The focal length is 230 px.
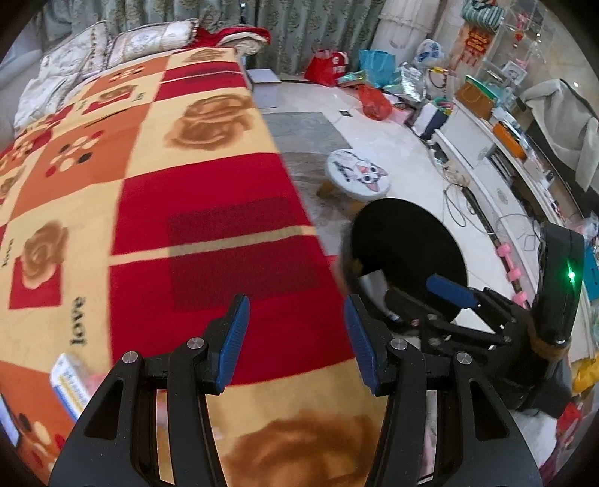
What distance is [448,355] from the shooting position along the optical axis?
9.9cm

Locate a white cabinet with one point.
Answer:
(486, 149)

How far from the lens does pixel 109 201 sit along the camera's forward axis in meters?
0.23

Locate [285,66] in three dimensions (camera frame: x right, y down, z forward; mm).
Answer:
(-99, -1623, 1638)

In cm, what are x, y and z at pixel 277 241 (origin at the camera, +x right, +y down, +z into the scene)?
(-2.0, -0.4, 23.9)

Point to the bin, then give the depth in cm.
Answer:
(407, 247), 37.5 cm

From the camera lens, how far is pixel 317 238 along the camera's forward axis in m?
0.25

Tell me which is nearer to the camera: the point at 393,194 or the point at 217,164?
the point at 217,164

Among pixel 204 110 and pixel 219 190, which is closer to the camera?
pixel 219 190

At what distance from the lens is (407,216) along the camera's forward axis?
0.34 m

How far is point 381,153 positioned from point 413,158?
0.852ft

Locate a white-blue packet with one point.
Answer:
(69,381)

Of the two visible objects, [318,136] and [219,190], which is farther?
[318,136]

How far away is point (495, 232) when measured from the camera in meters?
1.07

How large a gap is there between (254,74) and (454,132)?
142.1cm

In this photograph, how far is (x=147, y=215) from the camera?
227mm

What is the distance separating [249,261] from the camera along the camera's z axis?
8.75 inches

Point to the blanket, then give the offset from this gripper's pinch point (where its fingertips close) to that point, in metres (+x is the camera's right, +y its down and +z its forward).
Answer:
(187, 195), offset (-0.131, -0.094, 0.119)

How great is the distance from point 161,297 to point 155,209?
109mm

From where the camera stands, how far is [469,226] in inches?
42.34

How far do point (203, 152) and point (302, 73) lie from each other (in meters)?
2.07
